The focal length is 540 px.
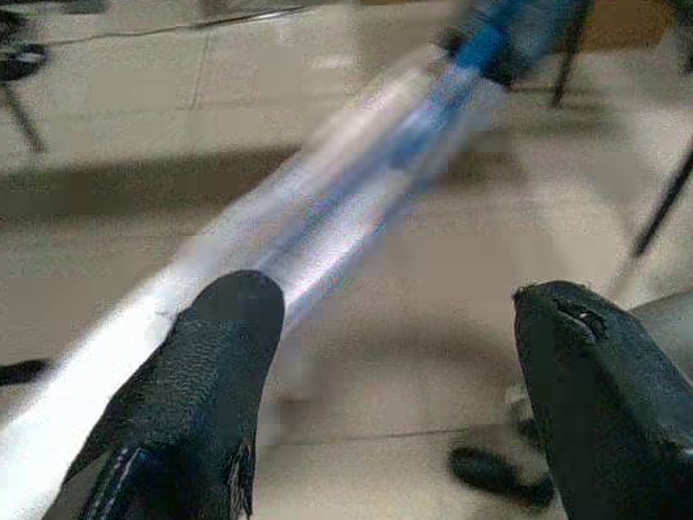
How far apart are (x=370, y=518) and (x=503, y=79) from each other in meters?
0.850

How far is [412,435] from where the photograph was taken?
948 millimetres

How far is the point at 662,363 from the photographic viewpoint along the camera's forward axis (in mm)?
69

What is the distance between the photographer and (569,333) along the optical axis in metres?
0.079

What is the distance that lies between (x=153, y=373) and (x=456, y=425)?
970mm

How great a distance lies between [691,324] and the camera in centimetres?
45.0

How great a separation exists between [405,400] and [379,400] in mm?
49

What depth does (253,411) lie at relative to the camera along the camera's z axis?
3.31 inches

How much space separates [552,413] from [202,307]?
5.8cm

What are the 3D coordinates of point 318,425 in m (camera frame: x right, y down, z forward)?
(-0.049, 0.298, 0.955)

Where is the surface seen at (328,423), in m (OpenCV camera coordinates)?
(-0.033, 0.296, 0.957)

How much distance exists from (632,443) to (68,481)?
65mm

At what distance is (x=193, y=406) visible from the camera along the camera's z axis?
6.2 centimetres

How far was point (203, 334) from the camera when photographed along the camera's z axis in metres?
0.073

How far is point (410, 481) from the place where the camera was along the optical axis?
90.4 cm

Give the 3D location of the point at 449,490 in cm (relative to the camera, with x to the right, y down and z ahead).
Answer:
(17.6, 39.3, 90.0)

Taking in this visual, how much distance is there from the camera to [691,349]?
1.468 feet

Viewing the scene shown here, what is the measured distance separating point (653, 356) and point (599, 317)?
0.010 m
